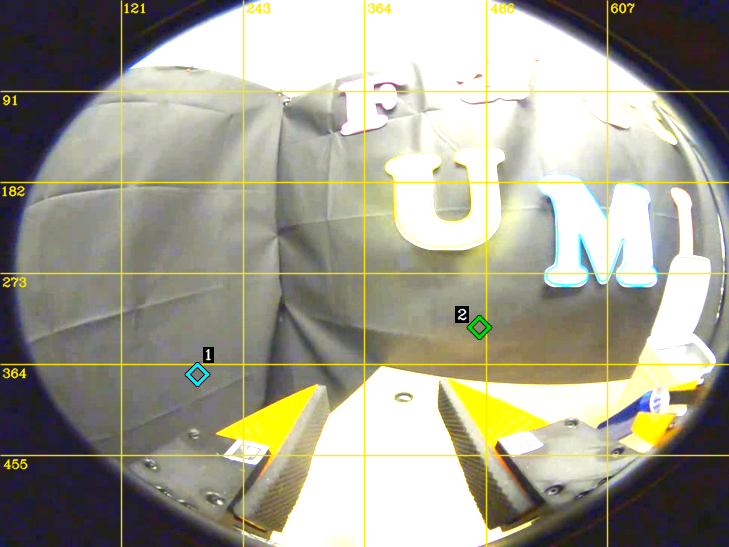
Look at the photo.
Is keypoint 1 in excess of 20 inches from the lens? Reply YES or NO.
YES
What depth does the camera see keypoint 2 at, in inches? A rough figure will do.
26
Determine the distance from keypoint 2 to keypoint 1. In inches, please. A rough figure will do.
37
